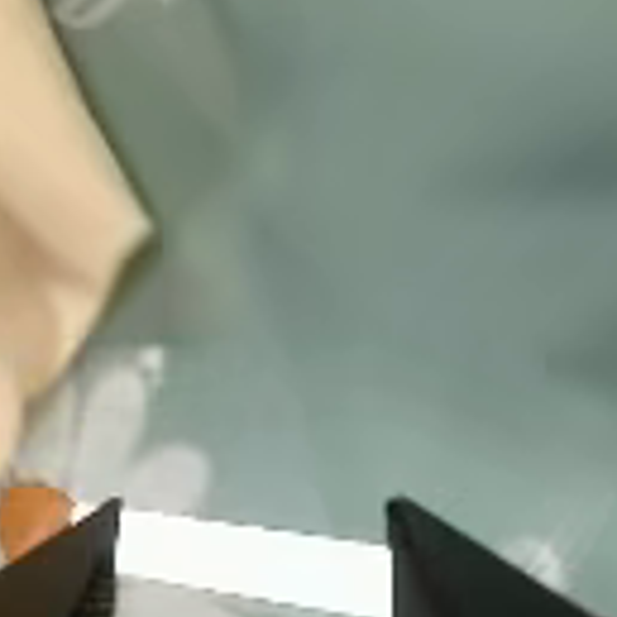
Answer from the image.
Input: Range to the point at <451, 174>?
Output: approx. 17cm
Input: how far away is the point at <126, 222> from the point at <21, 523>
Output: approx. 11cm
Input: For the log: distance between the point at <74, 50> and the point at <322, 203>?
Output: approx. 6cm
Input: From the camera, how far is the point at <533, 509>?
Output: approx. 19cm
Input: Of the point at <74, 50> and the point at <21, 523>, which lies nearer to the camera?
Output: the point at <74, 50>
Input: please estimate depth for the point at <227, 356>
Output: approx. 22cm
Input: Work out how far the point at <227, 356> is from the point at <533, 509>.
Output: approx. 7cm
